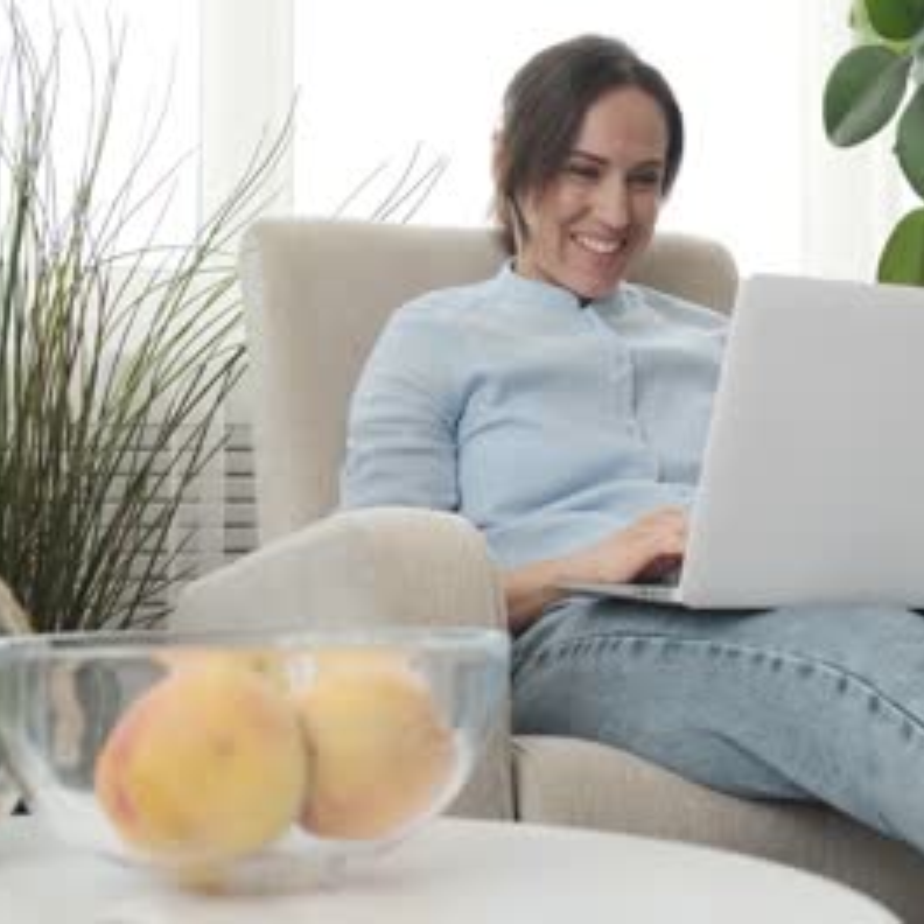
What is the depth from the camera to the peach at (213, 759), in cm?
82.5
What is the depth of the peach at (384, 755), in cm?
86.0
